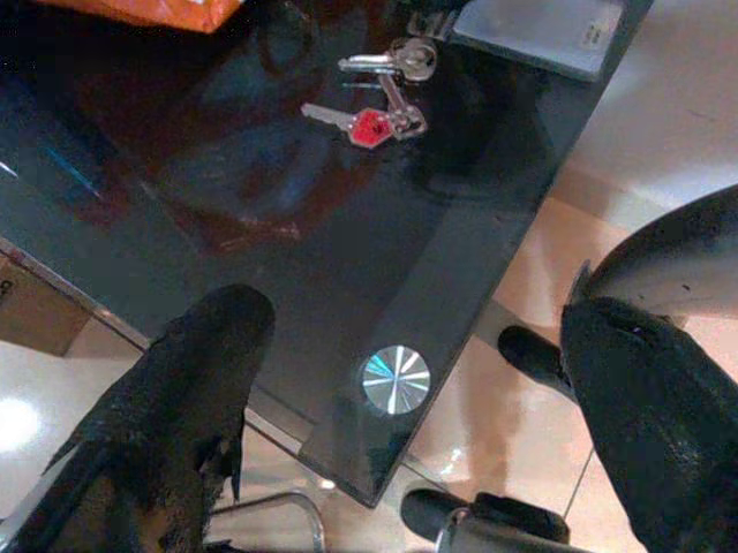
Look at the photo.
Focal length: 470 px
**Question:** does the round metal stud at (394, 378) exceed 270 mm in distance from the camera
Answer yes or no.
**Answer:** No.

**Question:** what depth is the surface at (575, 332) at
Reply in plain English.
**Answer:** Roughly 95 mm.

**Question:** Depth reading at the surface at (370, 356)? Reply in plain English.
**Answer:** About 210 mm from the camera.

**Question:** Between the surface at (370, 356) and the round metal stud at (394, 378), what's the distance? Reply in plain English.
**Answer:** Just about 14 mm.

